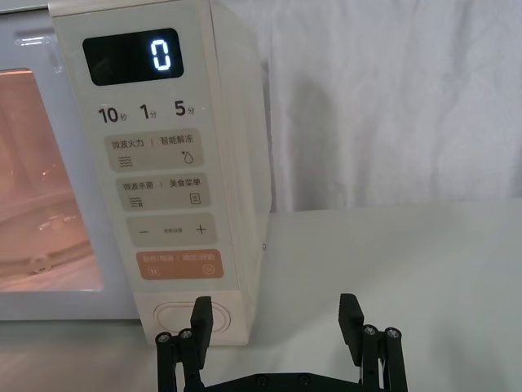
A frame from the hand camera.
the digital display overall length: 52 millimeters
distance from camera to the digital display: 169 millimeters
